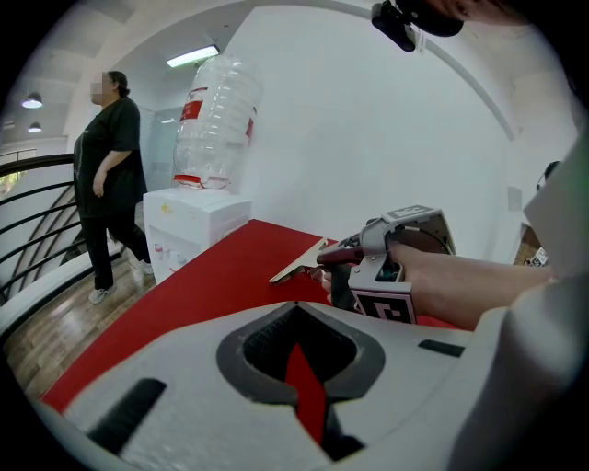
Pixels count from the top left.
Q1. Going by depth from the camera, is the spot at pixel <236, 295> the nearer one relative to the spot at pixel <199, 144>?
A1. yep

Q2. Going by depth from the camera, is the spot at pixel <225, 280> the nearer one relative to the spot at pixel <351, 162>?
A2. yep

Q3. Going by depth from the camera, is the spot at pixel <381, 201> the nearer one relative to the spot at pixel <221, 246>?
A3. nope

